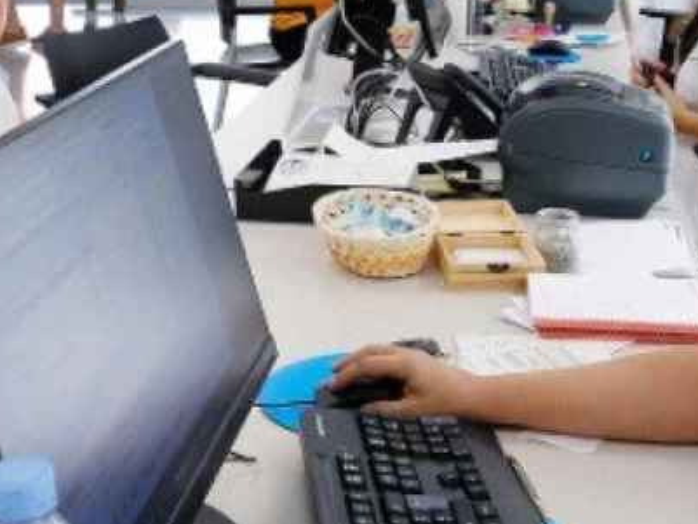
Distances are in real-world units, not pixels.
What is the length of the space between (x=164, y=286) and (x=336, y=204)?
0.90 metres

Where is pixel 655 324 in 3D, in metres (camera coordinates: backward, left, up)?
(-1.54, -0.41, -0.08)

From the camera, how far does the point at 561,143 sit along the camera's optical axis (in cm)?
198

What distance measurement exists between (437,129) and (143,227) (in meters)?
1.58

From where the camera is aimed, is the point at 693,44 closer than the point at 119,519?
No

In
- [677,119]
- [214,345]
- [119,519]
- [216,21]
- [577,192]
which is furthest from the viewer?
[216,21]

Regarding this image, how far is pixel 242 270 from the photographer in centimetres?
120

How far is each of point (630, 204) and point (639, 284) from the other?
35 centimetres

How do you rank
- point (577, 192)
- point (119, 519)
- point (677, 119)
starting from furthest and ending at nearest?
1. point (677, 119)
2. point (577, 192)
3. point (119, 519)

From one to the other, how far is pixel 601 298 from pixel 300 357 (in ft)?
1.43

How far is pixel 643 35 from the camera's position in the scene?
5.13 metres

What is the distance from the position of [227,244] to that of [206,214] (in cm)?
6

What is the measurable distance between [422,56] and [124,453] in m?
2.47

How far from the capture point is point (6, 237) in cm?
74

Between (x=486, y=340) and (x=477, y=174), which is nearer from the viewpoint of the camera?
(x=486, y=340)

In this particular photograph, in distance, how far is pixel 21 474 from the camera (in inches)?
25.3

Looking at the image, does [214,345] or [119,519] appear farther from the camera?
[214,345]

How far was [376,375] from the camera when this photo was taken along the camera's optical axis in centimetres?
132

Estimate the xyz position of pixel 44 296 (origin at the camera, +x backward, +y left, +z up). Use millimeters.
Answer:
(-786, 197, -23)

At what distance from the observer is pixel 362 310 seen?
1660mm

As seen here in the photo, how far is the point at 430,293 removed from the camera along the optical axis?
172 centimetres

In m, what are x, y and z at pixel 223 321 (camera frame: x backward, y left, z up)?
(-1.12, 0.12, -0.06)

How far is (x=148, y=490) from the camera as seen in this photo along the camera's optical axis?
0.91 m
